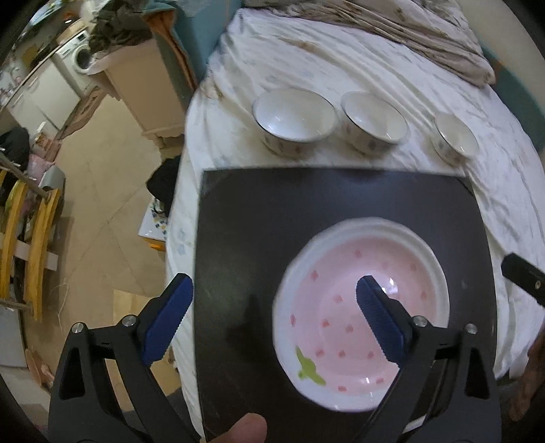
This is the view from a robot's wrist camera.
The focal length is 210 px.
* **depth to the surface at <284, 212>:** 24.8 cm
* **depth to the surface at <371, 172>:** 27.1 cm
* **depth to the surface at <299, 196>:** 25.6 cm
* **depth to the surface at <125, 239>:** 70.8 cm
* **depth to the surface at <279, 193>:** 25.8 cm
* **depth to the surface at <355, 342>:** 17.4 cm
